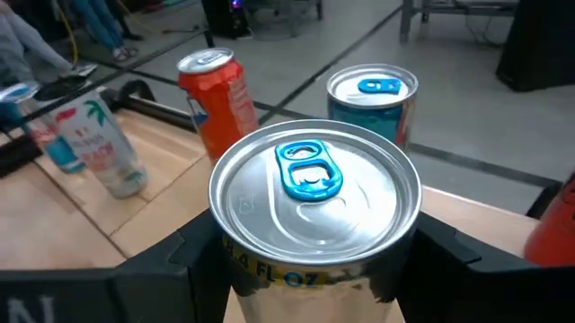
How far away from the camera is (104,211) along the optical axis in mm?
390

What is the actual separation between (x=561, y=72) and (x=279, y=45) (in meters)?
2.190

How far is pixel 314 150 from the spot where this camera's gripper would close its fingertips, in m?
0.034

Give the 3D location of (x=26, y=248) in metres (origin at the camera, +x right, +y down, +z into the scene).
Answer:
(-0.326, 0.110, 0.363)

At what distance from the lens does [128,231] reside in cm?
29.6

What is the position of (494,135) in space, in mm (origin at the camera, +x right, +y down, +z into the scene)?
(1126, -139, 1571)

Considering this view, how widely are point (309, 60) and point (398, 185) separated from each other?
264.1 centimetres

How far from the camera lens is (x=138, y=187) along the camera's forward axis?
0.398 meters

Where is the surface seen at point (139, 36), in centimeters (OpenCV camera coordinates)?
(-186.6, -158.0, 368.4)

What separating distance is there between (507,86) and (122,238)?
233.7 cm

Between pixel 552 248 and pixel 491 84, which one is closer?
pixel 552 248

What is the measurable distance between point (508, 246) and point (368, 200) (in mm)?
230

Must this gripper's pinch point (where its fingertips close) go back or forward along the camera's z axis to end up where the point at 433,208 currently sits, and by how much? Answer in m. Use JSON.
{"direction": "forward", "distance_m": 0.153}

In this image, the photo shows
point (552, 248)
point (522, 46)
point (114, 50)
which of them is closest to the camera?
point (552, 248)

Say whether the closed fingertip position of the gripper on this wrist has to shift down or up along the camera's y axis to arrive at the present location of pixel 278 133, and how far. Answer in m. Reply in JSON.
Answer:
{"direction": "up", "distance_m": 0.027}

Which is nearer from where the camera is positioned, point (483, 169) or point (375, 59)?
point (483, 169)

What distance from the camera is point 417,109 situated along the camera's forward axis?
1862 millimetres

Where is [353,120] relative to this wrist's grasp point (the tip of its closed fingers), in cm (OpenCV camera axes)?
(2.7, -4.1, 5.8)

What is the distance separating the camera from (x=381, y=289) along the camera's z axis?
6.8 cm

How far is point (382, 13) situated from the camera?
3180 millimetres

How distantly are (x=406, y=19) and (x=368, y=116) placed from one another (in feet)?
9.369

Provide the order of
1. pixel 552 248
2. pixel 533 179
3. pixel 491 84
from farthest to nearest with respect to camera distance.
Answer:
pixel 491 84 > pixel 533 179 > pixel 552 248

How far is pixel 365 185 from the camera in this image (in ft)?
0.239

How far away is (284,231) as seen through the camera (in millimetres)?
63

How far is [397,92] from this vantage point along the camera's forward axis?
0.166 metres

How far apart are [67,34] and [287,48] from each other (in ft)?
8.994

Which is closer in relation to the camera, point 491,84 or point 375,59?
point 491,84
